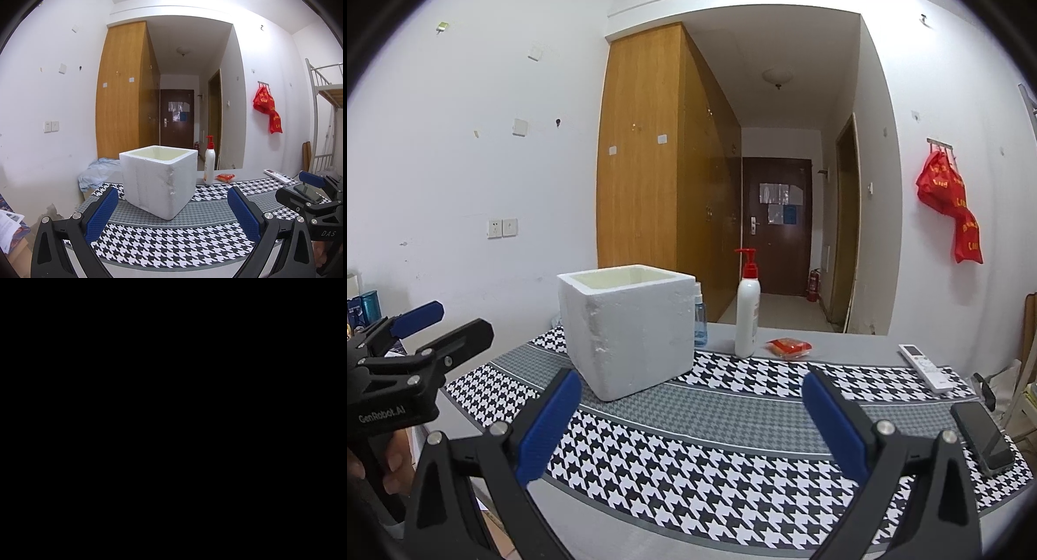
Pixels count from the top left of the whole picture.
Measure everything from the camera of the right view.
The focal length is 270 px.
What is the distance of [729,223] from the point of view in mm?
3099

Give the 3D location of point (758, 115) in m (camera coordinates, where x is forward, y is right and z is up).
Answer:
(3.103, 0.903, 2.268)

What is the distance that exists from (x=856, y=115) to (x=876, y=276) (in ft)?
4.41

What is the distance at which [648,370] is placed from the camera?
375mm

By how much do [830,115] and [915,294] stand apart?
2585 mm

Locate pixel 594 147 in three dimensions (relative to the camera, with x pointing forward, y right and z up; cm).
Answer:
(158.6, -65.9, 91.5)

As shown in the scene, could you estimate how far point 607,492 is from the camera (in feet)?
0.62

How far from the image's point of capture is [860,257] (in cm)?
179.2

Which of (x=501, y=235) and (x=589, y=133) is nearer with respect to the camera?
(x=501, y=235)

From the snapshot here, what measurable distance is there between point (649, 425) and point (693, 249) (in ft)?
5.42

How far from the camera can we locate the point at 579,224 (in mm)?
1568

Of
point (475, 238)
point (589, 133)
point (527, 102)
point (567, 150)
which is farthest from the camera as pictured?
point (589, 133)

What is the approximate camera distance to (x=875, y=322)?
137.8cm

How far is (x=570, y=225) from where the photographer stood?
149.8 centimetres

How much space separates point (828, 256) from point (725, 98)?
2270mm

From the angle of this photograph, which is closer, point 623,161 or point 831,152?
point 623,161

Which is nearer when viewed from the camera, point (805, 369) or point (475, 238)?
point (805, 369)

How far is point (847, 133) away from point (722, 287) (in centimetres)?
209.5

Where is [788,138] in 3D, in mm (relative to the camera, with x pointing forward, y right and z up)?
(3433, 1434, 2123)

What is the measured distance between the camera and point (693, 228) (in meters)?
1.84

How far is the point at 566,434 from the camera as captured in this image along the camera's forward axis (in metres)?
0.27

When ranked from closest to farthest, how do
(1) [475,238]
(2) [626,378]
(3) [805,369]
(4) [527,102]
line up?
(2) [626,378]
(3) [805,369]
(1) [475,238]
(4) [527,102]

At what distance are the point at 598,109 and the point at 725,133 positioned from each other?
1552 mm
